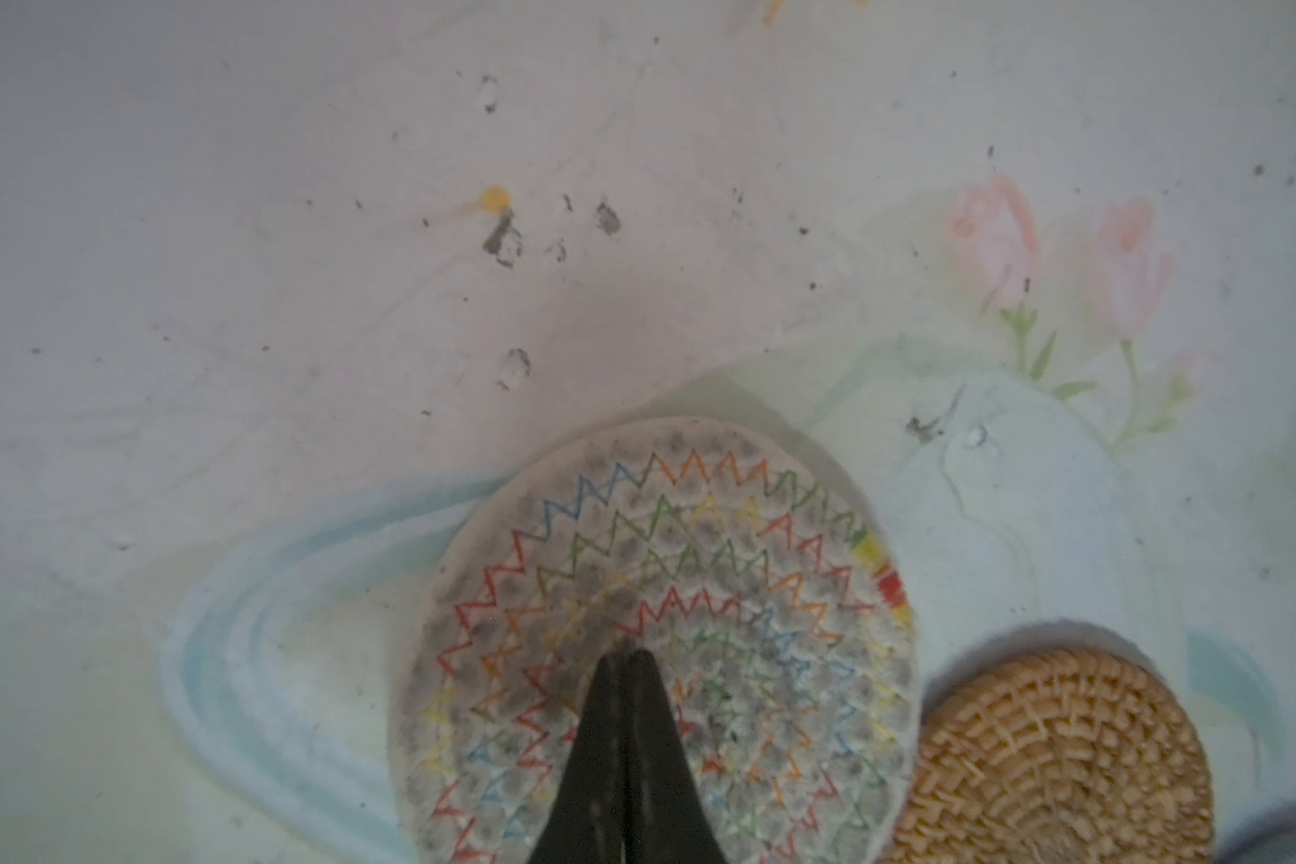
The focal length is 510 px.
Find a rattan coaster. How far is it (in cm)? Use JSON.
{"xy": [1063, 762], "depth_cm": 12.0}
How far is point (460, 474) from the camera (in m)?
0.094
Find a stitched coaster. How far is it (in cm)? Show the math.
Pixel: (669, 537)
Edge pixels: (413, 641), (912, 641)
Size in pixels = 912 - 413 = 499 px
Actual size ≈ 10.0 cm
Depth = focal length * actual size / size in pixels = 510 * 10.0 / 499 = 10.2 cm
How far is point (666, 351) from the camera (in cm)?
9.9
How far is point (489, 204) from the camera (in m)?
0.091
